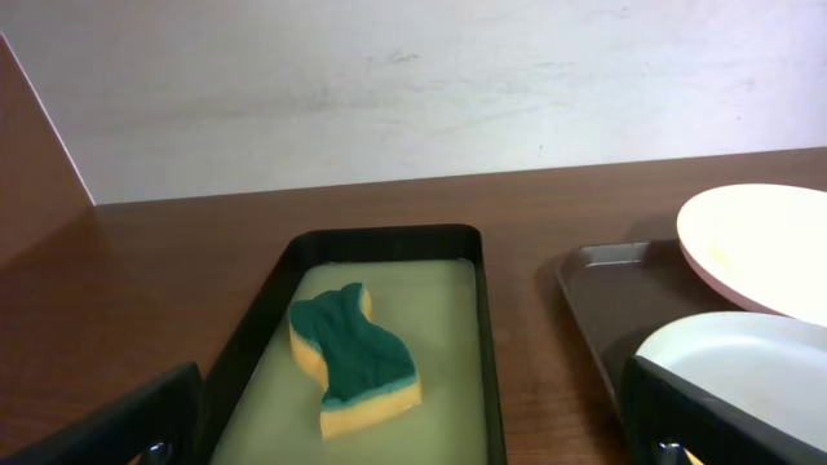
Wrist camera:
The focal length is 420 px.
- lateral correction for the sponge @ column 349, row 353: left
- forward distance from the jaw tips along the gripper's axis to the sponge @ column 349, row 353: 15.0 cm
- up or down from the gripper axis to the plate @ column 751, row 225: down
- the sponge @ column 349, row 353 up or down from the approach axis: down
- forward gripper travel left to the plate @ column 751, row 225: 29.2 cm
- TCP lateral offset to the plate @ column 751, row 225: right by 32.3 cm
